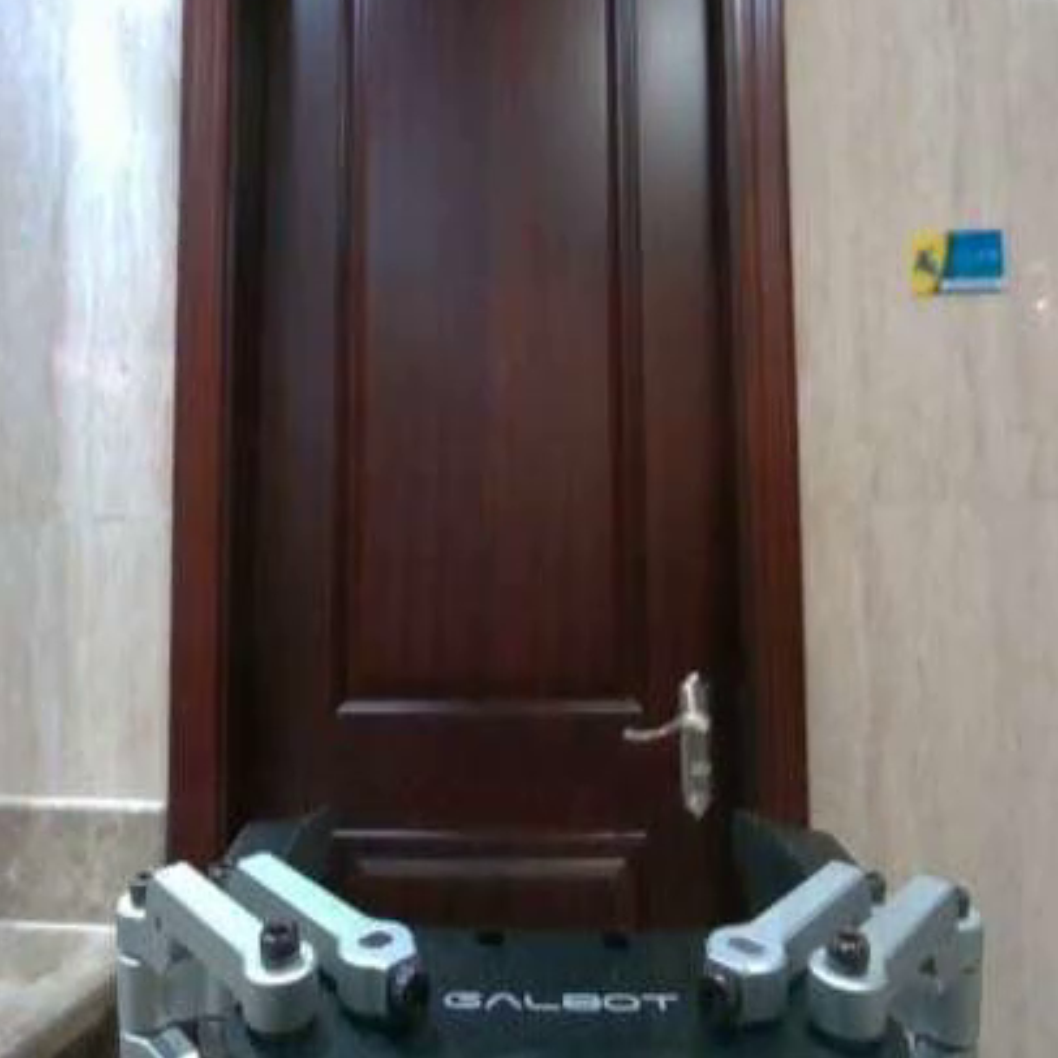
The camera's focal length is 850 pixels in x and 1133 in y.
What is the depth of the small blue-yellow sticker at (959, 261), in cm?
107.4
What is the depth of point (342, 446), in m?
1.213
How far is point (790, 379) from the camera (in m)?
1.071
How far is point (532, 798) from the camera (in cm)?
116.2
